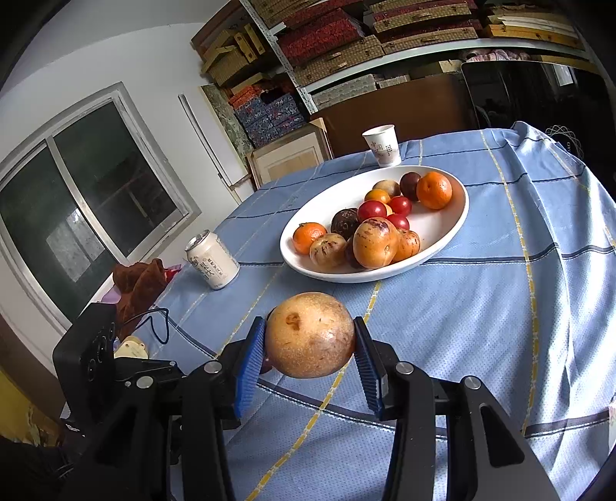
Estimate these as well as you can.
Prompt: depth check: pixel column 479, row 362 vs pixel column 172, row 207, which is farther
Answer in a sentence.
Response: That's pixel column 172, row 207.

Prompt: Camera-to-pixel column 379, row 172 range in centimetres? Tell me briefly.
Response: Somewhere near 37.8 cm.

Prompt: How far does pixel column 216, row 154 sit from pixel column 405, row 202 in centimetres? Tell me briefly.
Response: Roughly 157.7 cm in a straight line.

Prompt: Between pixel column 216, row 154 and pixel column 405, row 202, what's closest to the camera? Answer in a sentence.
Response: The closer one is pixel column 405, row 202.

